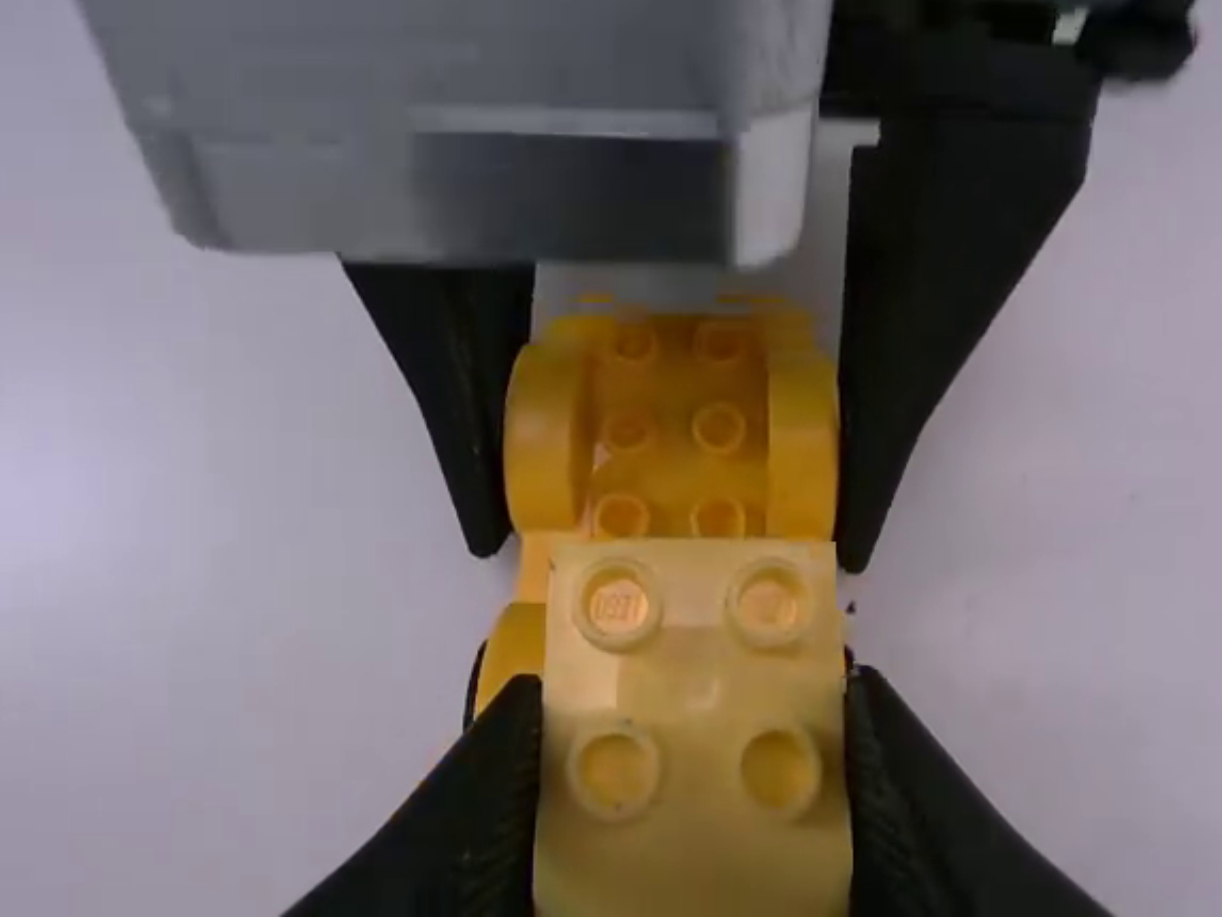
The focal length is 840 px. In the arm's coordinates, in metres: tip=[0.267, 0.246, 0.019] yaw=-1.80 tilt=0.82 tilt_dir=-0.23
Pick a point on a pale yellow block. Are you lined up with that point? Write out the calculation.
Pale yellow block: at (696, 713)
Where the gripper would land if it went straight down: (691, 721)
Gap right in the picture ≈ 0.001 m
Gap up in the picture ≈ 0.001 m
Picture right, in the arm's axes = (cos(yaw), sin(yaw)) = (cos(-1.80), sin(-1.80)) = (-0.227, -0.974)
Picture up, in the arm's axes = (-sin(yaw), cos(yaw)) = (0.974, -0.227)
Move = gap right × picture right + gap up × picture up = 0.001 × (-0.227, -0.974) + 0.001 × (0.974, -0.227) = (0.001, -0.001) m
Target = tip + move = (0.267, 0.246) + (0.001, -0.001) = (0.268, 0.245) m
Length of the move = √(0.001² + (-0.001)²) = 0.001 m
Lined up (within 0.02 m)? 0.001 < 0.02, so yes
